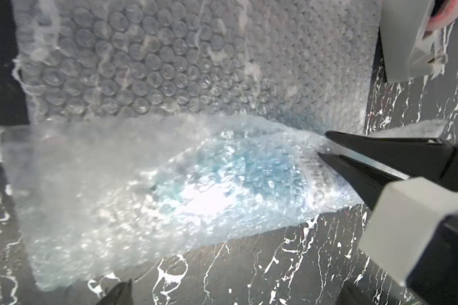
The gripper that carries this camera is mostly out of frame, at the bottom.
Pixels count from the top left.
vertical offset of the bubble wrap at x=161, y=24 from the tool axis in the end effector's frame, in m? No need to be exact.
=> It's 0.08 m up.
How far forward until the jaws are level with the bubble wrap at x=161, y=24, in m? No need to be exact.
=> Approximately 0.12 m.
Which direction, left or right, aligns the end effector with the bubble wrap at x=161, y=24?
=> Left, as far as I can tell.
